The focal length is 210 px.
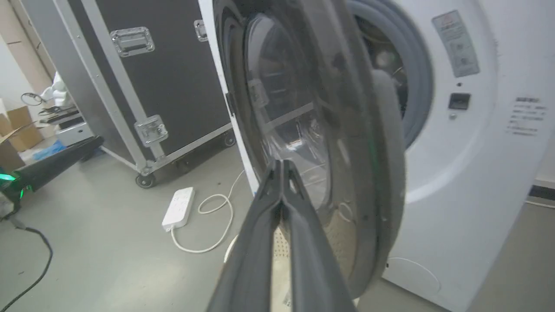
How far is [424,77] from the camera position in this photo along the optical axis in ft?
0.954

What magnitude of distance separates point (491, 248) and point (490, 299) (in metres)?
0.277

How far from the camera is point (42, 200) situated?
4.372 ft

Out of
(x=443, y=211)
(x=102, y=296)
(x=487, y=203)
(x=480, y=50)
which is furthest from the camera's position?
(x=102, y=296)

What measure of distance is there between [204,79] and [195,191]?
2.036 feet

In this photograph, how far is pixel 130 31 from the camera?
2.862 ft

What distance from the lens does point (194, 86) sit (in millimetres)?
1156

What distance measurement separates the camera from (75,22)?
730 millimetres

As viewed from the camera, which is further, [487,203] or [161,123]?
[161,123]

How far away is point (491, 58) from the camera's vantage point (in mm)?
234

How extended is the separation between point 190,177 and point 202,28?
81.4 centimetres

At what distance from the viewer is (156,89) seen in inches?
39.77

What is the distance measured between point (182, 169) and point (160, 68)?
0.561 metres

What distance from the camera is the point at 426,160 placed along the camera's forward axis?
341 mm

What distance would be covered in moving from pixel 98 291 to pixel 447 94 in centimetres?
105.6

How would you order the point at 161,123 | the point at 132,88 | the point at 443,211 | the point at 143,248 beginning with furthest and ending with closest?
the point at 161,123 → the point at 132,88 → the point at 143,248 → the point at 443,211

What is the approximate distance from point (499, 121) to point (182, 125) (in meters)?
1.199

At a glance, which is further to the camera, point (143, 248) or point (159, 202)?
point (159, 202)

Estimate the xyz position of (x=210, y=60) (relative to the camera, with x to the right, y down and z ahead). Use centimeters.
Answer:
(-36.8, -53.3, 118.9)

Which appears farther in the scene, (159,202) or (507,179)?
(159,202)

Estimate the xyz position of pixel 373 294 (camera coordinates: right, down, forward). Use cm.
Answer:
(24.5, 35.0, 52.0)

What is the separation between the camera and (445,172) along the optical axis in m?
0.325

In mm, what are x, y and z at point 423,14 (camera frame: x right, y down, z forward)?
(188, -179, 261)
